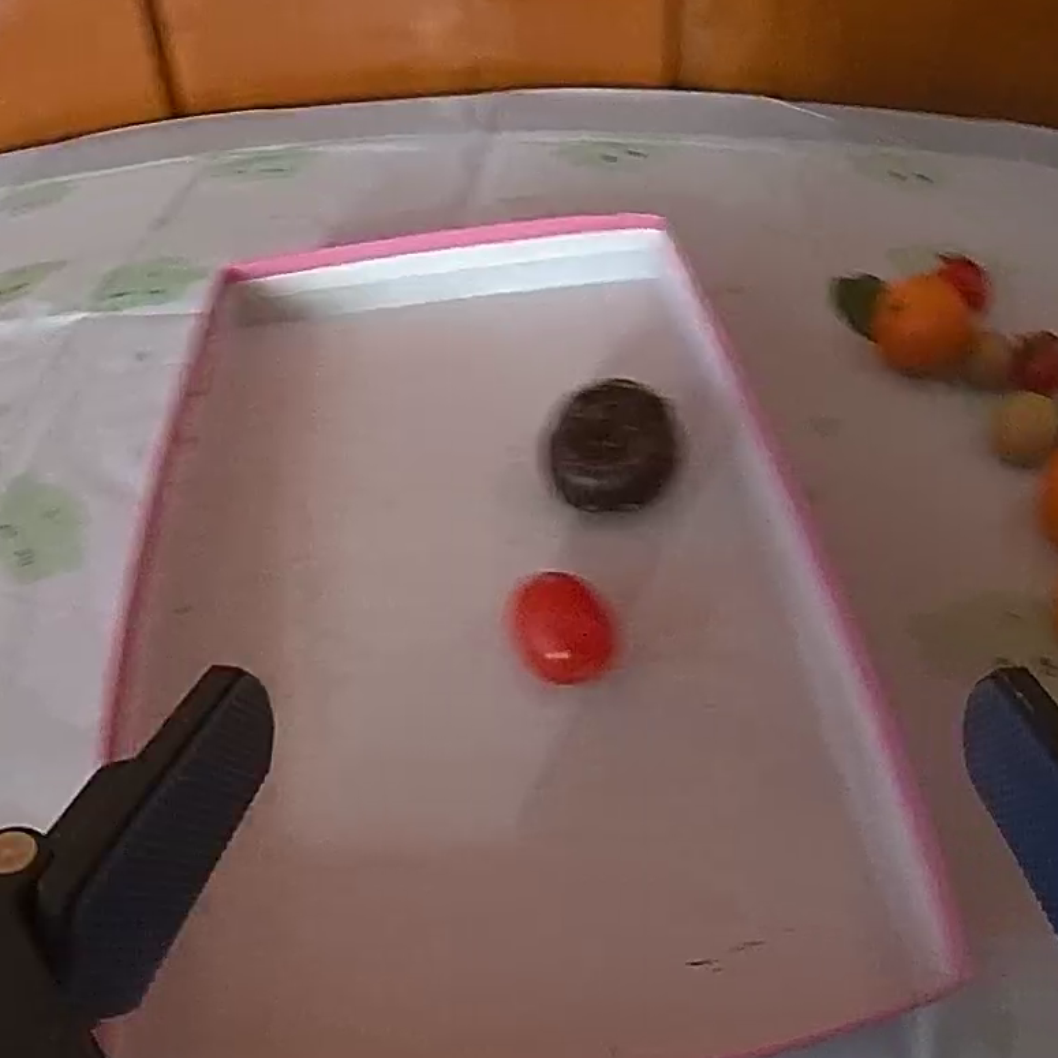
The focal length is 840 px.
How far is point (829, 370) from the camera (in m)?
0.32
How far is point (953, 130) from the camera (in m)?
0.50
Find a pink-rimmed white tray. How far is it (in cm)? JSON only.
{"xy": [885, 784], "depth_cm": 18.2}
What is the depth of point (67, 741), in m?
0.20
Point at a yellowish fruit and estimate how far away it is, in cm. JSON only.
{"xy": [1027, 427], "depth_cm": 28.3}
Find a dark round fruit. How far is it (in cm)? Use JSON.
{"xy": [612, 442], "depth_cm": 25.3}
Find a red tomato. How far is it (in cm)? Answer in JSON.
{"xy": [564, 627], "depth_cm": 20.9}
